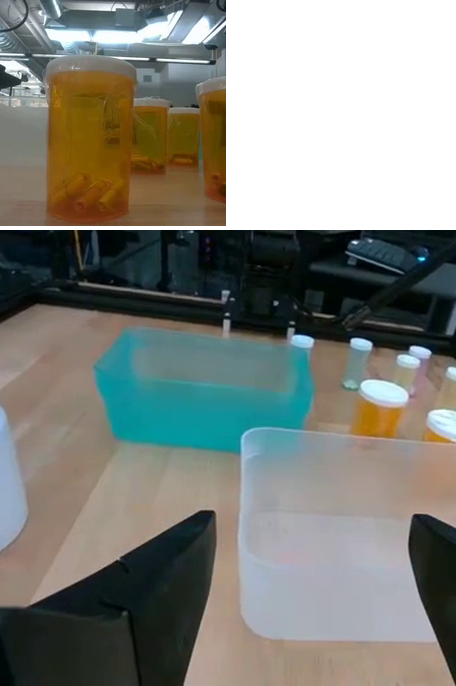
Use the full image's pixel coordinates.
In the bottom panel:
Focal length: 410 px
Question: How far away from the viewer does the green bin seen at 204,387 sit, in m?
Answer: about 0.344 m

